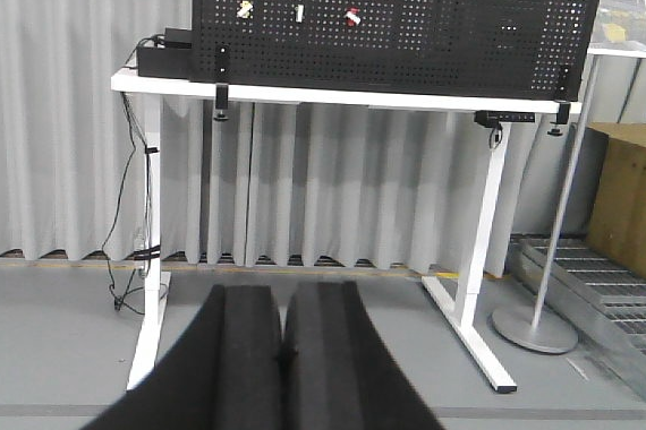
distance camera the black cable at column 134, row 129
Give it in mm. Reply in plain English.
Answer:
2006 mm, roughly.
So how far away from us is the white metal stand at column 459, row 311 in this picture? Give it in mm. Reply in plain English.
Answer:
The white metal stand at column 459, row 311 sits about 1918 mm away.
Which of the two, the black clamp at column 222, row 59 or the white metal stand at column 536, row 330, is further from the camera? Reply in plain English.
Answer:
That would be the white metal stand.
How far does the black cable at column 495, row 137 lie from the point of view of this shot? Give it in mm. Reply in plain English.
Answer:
Roughly 1671 mm from the viewpoint.
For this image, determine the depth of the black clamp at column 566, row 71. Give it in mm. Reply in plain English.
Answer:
About 1425 mm from the camera.
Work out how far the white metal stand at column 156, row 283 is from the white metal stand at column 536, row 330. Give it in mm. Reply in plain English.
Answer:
1276 mm
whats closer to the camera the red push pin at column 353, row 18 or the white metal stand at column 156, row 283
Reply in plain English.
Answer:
the red push pin
